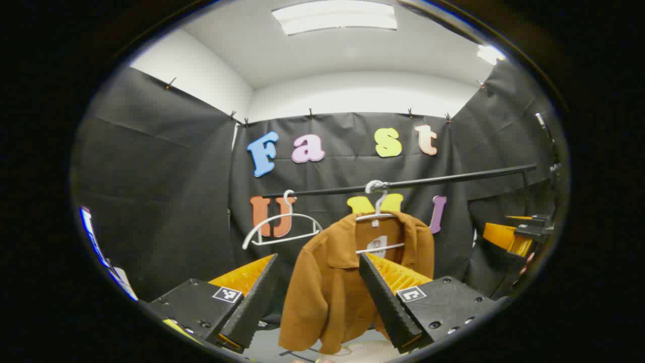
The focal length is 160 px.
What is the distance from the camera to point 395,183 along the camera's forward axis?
342 millimetres

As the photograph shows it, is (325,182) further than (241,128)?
No

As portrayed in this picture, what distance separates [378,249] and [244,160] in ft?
3.708

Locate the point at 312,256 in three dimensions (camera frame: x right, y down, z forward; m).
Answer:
(-0.020, 0.181, 0.322)

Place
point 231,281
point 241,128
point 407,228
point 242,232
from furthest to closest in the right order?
point 241,128 → point 242,232 → point 407,228 → point 231,281

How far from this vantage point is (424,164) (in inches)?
33.17

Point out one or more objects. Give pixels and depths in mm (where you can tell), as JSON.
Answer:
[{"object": "brown shirt", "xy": [327, 282], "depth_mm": 312}, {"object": "white hanger", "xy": [379, 203]}]

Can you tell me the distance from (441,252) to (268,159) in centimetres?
136.5

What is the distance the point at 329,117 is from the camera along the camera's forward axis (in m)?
1.105

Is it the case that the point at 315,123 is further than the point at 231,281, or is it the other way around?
the point at 315,123

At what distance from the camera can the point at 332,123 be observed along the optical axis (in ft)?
3.564

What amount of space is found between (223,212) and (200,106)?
3.292 ft

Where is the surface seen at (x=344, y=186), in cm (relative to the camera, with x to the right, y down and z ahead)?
(13.9, 1.6, 94.1)

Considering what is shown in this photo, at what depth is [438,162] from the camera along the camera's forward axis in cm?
80.6

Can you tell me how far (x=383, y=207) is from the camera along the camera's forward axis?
34.47 inches

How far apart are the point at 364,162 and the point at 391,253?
0.707 meters

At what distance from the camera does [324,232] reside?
33.9 centimetres

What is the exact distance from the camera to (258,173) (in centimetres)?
109.2
